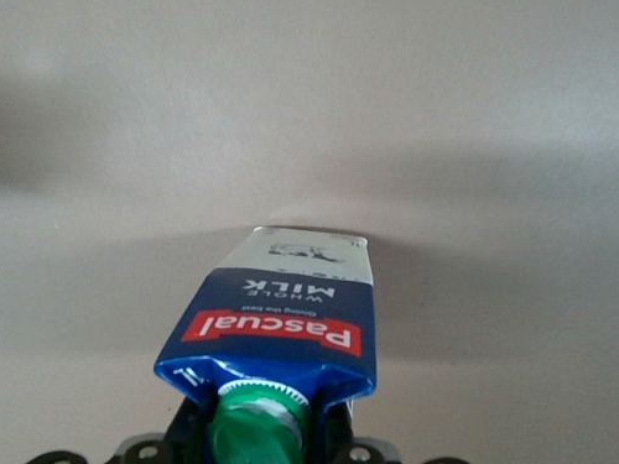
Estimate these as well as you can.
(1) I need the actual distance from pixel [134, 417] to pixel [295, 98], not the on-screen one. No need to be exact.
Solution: 0.27m.
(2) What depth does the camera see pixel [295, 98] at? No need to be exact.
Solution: 0.32m.
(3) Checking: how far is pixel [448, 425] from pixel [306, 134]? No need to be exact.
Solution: 0.24m.
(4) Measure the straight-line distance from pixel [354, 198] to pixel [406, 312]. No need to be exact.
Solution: 0.09m.
